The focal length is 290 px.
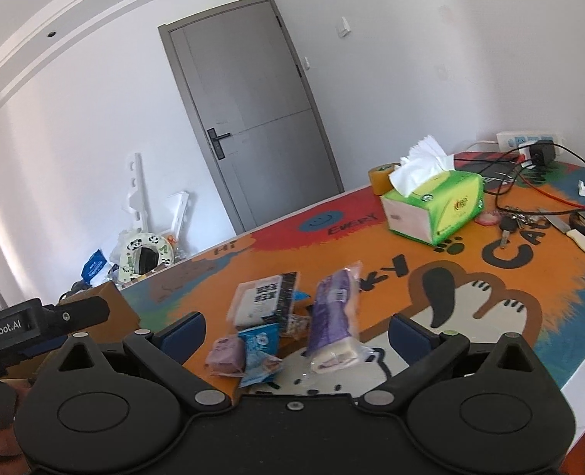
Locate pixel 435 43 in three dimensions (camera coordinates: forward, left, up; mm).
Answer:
(648, -430, 594)

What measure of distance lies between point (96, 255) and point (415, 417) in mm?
2316

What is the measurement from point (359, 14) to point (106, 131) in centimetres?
176.1

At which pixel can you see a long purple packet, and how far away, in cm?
(335, 319), 23.6 cm

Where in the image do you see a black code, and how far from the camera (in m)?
[261, 298], 0.275 m

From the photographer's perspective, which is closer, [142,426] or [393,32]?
[142,426]

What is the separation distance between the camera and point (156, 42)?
1.537m

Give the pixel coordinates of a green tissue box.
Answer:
(436,207)

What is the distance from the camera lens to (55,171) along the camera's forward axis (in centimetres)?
160.8

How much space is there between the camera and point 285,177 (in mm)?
2031

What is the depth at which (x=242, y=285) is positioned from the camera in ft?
1.009

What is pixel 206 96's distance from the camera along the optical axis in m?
1.749

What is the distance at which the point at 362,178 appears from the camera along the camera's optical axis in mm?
1709

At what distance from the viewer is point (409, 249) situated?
35.5 centimetres

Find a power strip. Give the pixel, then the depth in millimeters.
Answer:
(530, 140), 449 millimeters

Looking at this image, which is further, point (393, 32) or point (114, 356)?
point (393, 32)

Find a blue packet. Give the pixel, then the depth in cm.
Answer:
(261, 347), 24.2 cm

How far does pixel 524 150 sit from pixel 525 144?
0.060 feet

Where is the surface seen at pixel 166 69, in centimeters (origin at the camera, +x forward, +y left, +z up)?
(162.4, 87.4, 117.2)

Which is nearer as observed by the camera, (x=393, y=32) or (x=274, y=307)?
(x=274, y=307)

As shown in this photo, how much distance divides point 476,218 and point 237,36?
2.025 m

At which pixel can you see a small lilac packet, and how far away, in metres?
(227, 351), 0.254 metres

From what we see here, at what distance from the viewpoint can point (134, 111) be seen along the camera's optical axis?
1.659m
